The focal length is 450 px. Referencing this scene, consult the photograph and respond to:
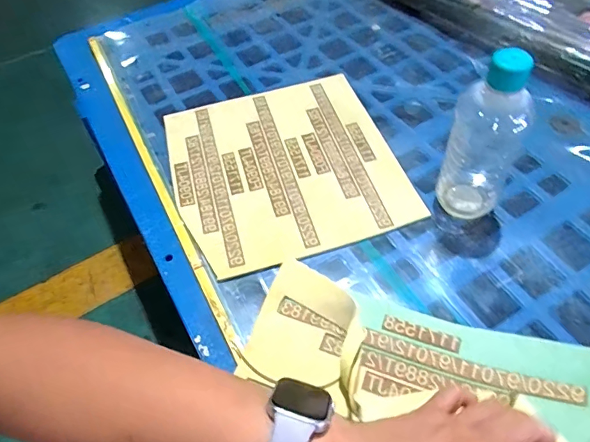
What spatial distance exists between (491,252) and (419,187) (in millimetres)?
106

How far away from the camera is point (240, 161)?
535mm

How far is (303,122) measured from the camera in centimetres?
56.7

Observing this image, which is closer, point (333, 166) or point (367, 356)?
point (367, 356)

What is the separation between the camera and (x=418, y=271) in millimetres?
445

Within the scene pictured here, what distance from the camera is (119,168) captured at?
55.9cm

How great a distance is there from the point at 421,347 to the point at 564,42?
46.9 centimetres

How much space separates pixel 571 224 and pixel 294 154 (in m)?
0.306

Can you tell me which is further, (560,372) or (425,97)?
(425,97)

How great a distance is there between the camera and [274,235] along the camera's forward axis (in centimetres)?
46.8

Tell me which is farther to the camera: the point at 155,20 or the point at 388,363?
the point at 155,20

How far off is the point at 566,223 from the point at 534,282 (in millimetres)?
81

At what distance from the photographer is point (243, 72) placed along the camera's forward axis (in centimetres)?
64.6

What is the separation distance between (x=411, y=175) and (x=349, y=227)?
4.22 inches

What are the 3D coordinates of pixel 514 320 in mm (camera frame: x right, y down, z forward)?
(199, 90, 407)

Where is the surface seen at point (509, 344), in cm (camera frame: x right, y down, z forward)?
(18.1, 10.4, 38.0)

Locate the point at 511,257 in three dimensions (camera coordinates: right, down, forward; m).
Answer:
(0.213, 0.036, 0.443)

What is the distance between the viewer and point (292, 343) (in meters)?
0.398

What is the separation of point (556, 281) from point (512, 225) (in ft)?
0.224

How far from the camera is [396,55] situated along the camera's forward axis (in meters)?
0.652

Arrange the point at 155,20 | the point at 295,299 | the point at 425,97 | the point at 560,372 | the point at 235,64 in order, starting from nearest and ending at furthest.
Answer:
the point at 560,372 < the point at 295,299 < the point at 425,97 < the point at 235,64 < the point at 155,20

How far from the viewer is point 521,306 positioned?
0.414m

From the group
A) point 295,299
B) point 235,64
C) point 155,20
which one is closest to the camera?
point 295,299
